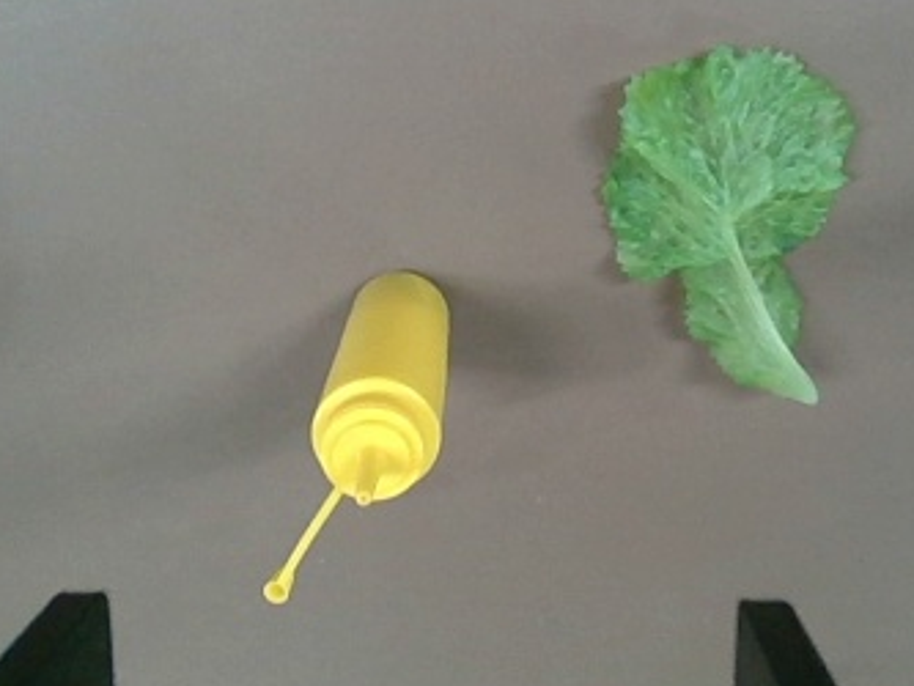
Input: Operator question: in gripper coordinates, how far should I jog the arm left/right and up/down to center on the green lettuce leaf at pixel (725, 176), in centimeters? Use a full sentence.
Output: The in-plane displacement from the gripper axis to the green lettuce leaf at pixel (725, 176) amounts to 11.5 centimeters to the right and 5.0 centimeters up.
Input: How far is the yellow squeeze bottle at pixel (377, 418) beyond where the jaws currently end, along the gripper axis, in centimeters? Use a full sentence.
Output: The remaining forward travel before the fingers are even with the yellow squeeze bottle at pixel (377, 418) is 21.7 centimeters.
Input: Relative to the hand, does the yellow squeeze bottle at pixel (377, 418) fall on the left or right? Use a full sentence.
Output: To grasp the yellow squeeze bottle at pixel (377, 418), the jaws have to slide left.
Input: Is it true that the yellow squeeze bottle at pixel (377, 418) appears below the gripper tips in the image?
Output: No.
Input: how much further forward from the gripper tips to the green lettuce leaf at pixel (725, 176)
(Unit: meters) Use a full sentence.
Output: Depth-wise, along the approach, the green lettuce leaf at pixel (725, 176) lies in front of the fingers by 0.328 meters.
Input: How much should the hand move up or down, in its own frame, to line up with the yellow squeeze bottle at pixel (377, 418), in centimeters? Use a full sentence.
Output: The gripper's vertical error to the yellow squeeze bottle at pixel (377, 418), expressed in its own frame, is 3.0 centimeters down.
